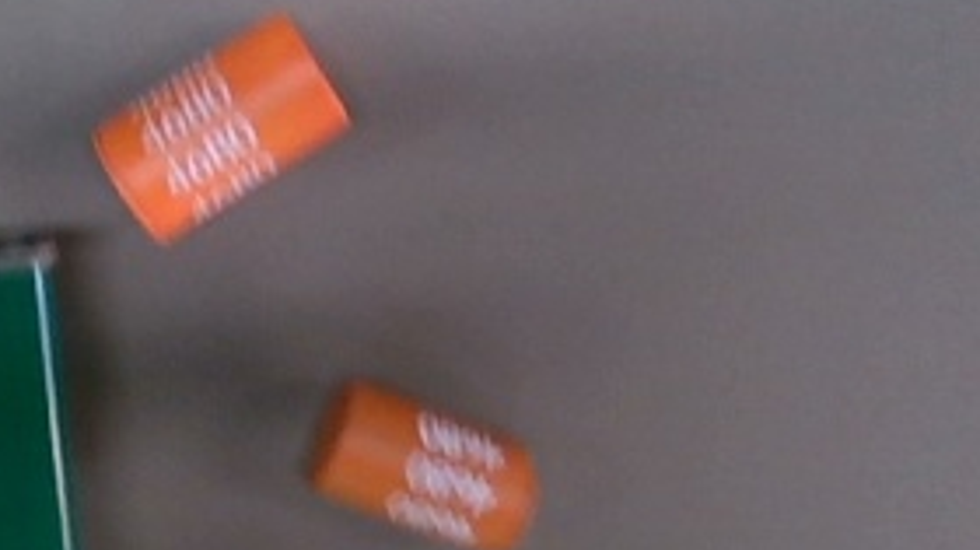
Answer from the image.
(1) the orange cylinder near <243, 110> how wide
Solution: Around 1.8 inches.
